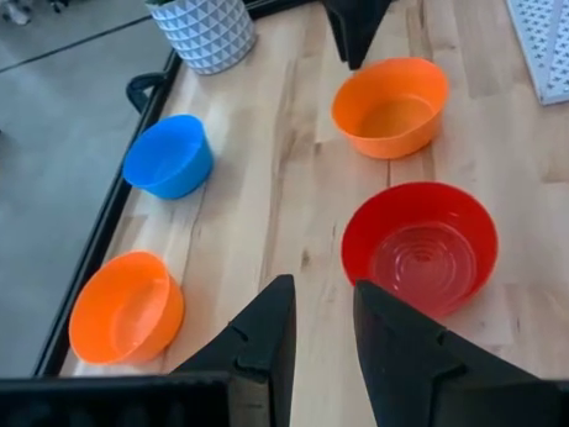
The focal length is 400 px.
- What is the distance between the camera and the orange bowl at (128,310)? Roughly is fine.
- 44 centimeters.
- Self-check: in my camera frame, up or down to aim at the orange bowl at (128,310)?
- Down.
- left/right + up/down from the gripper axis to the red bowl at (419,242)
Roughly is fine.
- Right: 11 centimeters and down: 8 centimeters.
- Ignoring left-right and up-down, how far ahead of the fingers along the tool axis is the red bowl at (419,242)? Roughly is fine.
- 24 centimeters.
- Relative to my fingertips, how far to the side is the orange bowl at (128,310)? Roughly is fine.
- Left: 19 centimeters.
